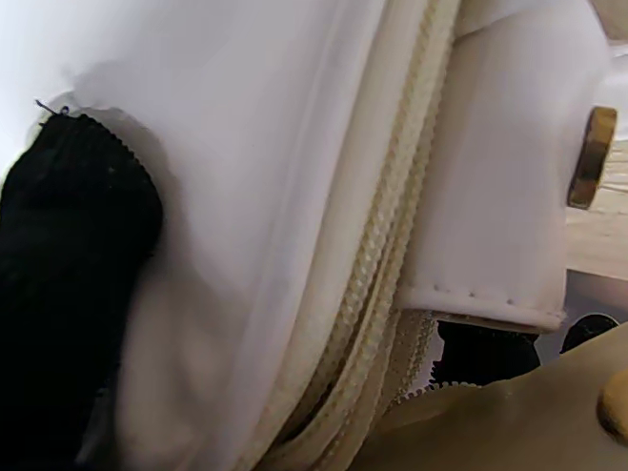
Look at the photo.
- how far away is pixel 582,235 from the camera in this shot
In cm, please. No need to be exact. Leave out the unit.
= 33
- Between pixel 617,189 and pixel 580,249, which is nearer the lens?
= pixel 617,189
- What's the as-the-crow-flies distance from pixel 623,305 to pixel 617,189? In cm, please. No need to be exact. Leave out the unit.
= 24
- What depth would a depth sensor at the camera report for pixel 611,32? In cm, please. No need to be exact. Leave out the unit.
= 13
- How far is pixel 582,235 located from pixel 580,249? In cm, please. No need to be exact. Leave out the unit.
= 4
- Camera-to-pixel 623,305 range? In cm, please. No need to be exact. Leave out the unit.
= 43
